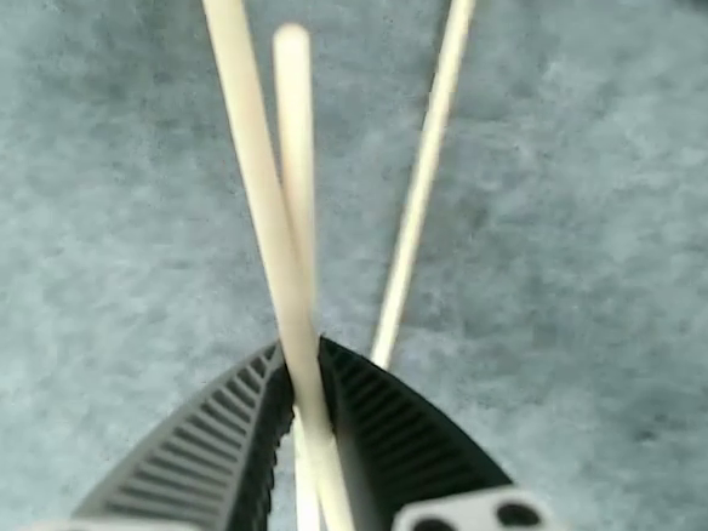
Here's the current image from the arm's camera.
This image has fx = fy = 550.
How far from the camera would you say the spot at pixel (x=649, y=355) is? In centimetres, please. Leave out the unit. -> 20.0
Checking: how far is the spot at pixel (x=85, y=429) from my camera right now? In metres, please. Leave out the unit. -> 0.277
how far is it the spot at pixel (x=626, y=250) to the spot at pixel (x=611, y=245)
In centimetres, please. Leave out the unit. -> 0.5
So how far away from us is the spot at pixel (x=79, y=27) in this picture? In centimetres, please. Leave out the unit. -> 22.0
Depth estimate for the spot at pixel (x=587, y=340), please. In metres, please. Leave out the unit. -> 0.204
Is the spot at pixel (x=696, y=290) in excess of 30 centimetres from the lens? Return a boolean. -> False
